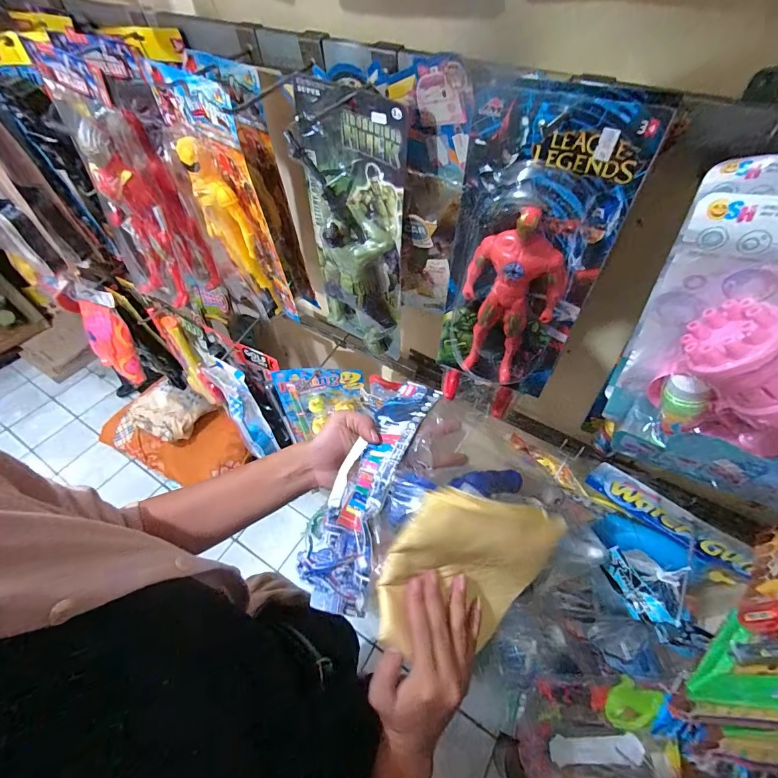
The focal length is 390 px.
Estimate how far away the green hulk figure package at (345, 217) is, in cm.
52.4
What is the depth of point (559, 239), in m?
0.394
